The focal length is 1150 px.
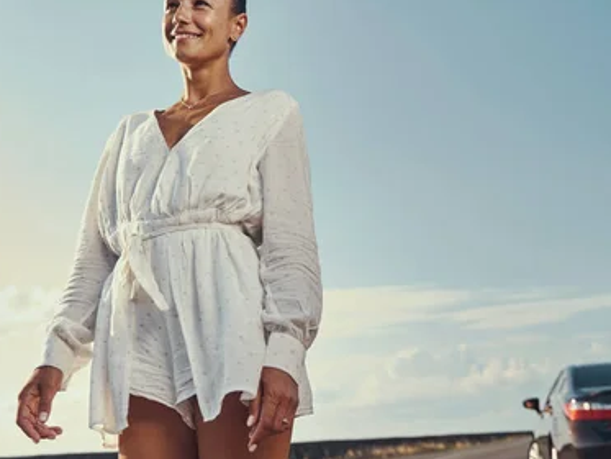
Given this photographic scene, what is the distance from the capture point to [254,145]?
2757mm

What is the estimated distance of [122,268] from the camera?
8.98 ft

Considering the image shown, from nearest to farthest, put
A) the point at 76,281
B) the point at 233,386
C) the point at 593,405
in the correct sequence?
the point at 233,386, the point at 76,281, the point at 593,405

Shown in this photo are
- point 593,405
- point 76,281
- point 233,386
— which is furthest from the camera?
point 593,405

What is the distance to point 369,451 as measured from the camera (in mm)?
32155

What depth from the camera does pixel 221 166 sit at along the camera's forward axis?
270 cm

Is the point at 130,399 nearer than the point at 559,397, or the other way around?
the point at 130,399

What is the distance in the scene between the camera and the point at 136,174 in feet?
9.30

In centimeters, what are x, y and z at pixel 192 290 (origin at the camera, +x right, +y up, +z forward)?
(-26, -14, 262)

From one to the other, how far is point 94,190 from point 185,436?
805 millimetres

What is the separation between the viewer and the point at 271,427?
2.45 metres

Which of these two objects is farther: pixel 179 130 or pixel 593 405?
pixel 593 405

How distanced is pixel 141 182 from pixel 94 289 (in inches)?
14.0

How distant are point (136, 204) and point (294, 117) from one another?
0.45 meters

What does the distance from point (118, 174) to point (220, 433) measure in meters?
0.75

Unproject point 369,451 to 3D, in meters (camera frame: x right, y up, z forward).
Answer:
(1.78, -6.18, 32.16)

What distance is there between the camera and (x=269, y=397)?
8.11 feet

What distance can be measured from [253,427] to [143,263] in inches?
19.1

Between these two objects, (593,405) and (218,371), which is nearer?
(218,371)

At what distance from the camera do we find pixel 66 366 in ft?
9.34

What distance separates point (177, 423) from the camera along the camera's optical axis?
2588 millimetres

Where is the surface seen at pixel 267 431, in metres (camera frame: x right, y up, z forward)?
(-0.08, -0.43, 2.45)

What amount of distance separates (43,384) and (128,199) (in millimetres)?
496
